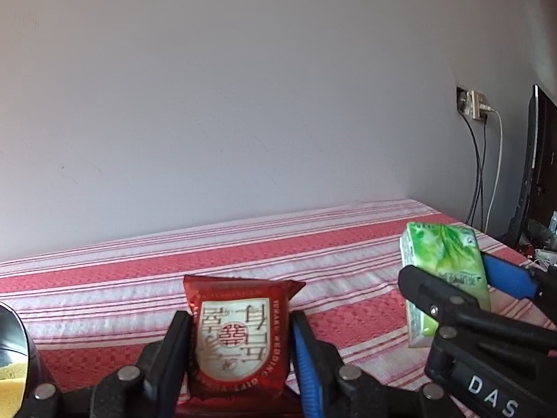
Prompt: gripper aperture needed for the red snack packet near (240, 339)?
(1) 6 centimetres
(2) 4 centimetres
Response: 2

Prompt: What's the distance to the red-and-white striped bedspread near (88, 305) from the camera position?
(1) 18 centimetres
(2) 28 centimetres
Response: 2

